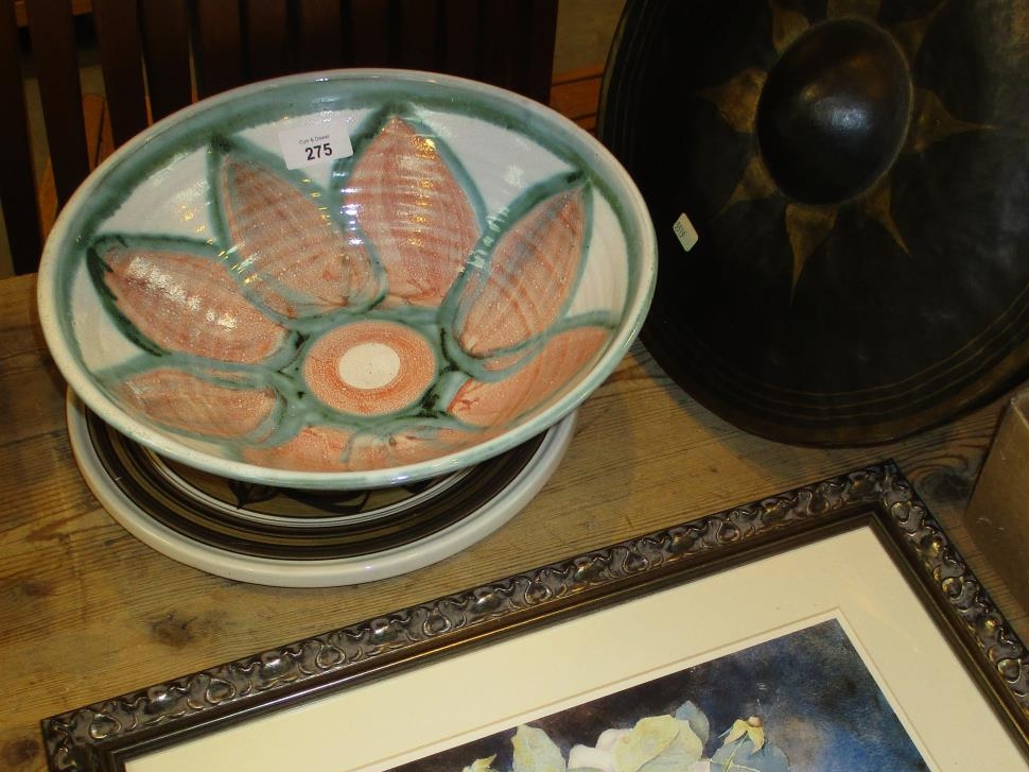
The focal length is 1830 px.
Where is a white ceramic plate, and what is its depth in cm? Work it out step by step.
Pixel: (301, 539)
Endpoints: (96, 497), (511, 516)
Size in the image = √((511 - 96)² + (516 - 497)²) = 415 px
True size ≈ 25.2 cm
Depth = focal length × true size / size in the image = 1830 × 25.2 / 415 = 111.1 cm
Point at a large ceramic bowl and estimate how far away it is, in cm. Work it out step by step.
Pixel: (349, 277)
Endpoints: (38, 306), (655, 249)
Size in the image = √((655 - 38)² + (306 - 249)²) = 620 px
True size ≈ 38.8 cm
Depth = focal length × true size / size in the image = 1830 × 38.8 / 620 = 114.5 cm
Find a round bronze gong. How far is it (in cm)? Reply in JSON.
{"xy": [890, 109], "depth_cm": 109.5}
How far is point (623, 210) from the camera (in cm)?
112.8
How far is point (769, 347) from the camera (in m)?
1.162
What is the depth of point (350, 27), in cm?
132.6
